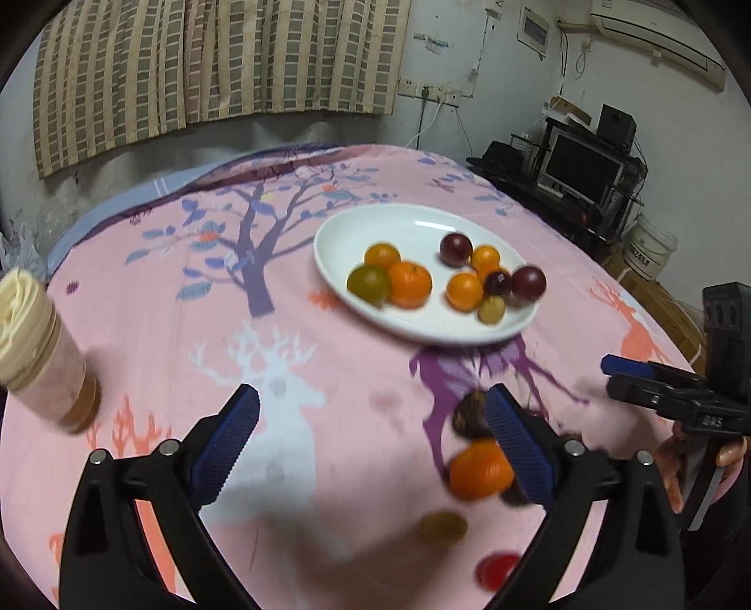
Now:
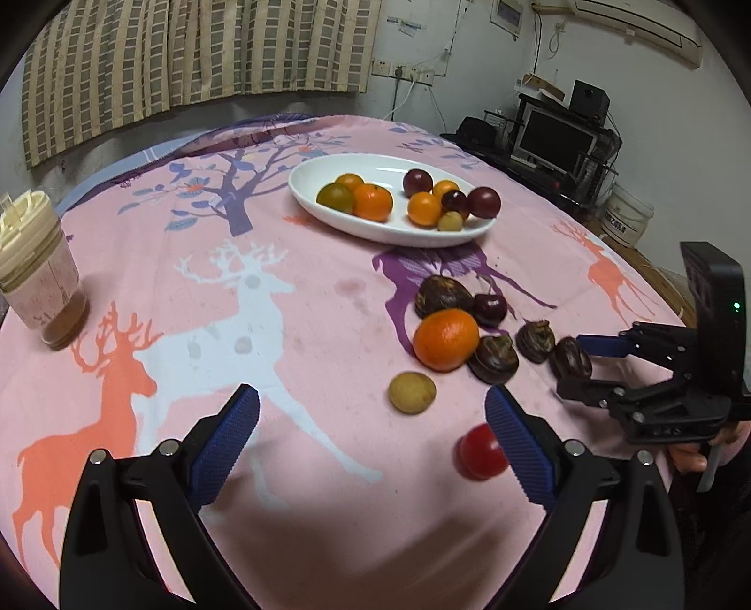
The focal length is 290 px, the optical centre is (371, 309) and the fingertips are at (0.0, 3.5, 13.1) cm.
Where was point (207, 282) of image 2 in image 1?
[227, 383]
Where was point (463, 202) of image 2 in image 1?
[508, 285]
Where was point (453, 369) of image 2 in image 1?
[485, 497]
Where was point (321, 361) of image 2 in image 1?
[355, 492]
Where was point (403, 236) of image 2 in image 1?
[445, 339]
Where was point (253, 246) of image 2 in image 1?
[276, 337]
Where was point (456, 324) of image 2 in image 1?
[495, 466]
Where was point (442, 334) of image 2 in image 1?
[480, 474]
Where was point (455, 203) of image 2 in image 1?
[498, 288]
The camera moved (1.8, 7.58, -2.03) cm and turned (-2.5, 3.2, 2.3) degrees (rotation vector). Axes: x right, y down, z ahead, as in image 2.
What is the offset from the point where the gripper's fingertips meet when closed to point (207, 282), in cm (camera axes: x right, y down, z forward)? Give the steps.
In image 1: (227, 383)
Lens distortion: too large to triangulate
Depth by eye ≈ 21.3 cm
Right of the camera ≈ -13.7 cm
Down from the camera ≈ -2.2 cm
Offset = (right, down, depth) - fingertips = (-13.7, -2.2, 21.3) - (0.0, 3.5, 13.1) = (-13.7, -5.7, 8.2) cm
Between the fingers? no
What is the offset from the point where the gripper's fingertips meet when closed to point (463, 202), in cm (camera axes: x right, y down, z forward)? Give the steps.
In image 1: (508, 285)
Lens distortion: too large to triangulate
Depth by eye ≈ 28.6 cm
Right of the camera ≈ 10.0 cm
Down from the camera ≈ -11.6 cm
Offset = (right, down, depth) - fingertips = (10.0, -11.6, 28.6) - (0.0, 3.5, 13.1) = (10.0, -15.1, 15.5) cm
Between the fingers? no
